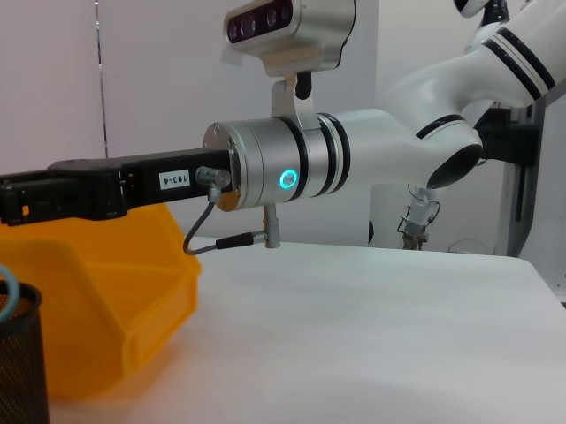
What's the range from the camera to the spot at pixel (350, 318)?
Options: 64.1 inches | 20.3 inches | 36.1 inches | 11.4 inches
20.3 inches
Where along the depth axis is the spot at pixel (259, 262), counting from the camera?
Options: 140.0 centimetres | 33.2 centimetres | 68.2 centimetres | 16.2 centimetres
68.2 centimetres
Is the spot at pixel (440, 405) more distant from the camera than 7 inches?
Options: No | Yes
Yes
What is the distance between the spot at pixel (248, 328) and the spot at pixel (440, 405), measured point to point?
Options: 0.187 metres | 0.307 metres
0.187 metres
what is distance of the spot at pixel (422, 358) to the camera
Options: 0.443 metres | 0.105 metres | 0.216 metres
0.443 metres
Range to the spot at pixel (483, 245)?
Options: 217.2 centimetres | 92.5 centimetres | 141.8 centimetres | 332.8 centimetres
217.2 centimetres
